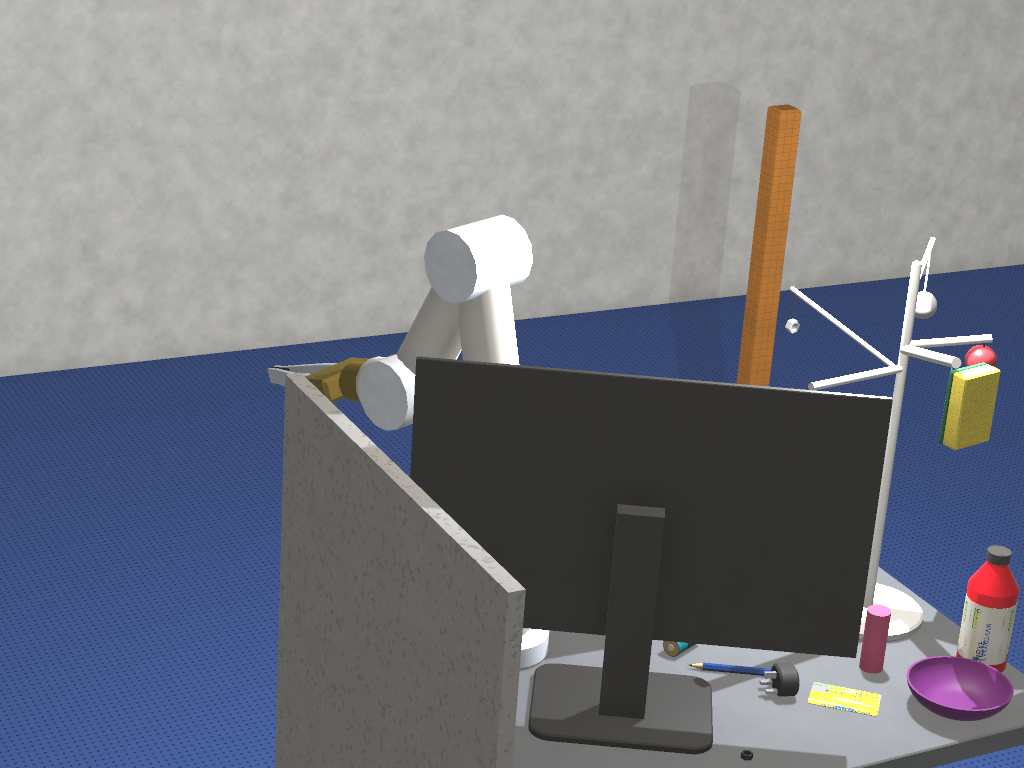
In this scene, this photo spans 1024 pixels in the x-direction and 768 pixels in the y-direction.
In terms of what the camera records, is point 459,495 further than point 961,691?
No

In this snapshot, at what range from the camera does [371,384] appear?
2754mm

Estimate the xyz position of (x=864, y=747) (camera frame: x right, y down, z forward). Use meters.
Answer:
(0.422, 0.435, 2.663)

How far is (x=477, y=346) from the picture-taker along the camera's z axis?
8.761 feet

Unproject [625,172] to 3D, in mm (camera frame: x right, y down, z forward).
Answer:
(297, -553, 5819)

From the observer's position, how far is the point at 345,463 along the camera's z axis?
8.559 feet

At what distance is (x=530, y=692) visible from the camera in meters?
2.73

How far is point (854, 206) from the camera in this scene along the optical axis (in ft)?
20.28

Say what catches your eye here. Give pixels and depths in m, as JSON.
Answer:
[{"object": "bowl", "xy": [959, 687], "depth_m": 2.796}, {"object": "charger", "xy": [782, 680], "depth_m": 2.740}]

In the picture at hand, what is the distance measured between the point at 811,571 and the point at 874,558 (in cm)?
34.4

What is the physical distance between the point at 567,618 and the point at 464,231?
1.564 feet

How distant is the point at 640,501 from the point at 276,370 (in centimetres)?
62.8

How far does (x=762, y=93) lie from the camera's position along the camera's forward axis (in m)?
5.91

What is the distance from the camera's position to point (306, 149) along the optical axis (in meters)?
5.40

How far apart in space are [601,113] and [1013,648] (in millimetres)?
1958

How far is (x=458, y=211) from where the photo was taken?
5.65m

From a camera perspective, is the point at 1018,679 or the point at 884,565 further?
the point at 884,565

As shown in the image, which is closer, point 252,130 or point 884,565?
point 884,565
